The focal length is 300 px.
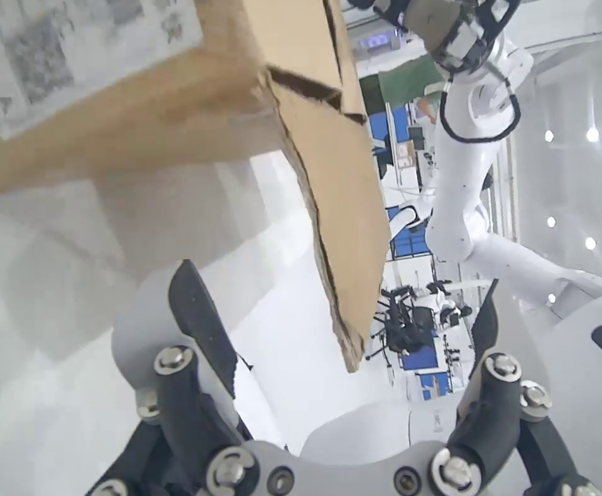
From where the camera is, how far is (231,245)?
366mm

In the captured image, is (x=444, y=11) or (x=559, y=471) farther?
(x=444, y=11)

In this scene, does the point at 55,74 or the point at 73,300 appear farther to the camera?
the point at 73,300

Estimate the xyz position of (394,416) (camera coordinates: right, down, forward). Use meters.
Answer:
(0.121, 0.221, 0.365)

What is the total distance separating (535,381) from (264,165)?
47.4cm

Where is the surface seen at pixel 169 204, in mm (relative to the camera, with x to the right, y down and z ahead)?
(-116, -38, 286)

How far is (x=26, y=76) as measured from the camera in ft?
0.408

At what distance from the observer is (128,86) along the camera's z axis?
113 millimetres

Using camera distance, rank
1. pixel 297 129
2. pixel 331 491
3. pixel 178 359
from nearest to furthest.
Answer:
pixel 331 491 < pixel 178 359 < pixel 297 129

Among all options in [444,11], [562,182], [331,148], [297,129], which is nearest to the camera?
[297,129]

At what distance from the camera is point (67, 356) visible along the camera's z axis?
0.185 meters

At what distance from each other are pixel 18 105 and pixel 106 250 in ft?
0.361

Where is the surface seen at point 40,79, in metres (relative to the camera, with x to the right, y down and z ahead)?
(-0.097, -0.062, 0.123)

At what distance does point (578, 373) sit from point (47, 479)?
460mm

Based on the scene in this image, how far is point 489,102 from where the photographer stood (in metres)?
0.360

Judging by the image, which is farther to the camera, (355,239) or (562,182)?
(562,182)

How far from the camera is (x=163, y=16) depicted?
0.102 m

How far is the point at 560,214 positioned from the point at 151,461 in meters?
6.608

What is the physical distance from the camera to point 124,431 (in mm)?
203

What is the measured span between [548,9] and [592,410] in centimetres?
536.5

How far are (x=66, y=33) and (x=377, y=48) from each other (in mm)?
5998

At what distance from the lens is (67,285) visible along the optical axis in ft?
0.639

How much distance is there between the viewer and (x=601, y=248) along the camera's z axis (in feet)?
14.290
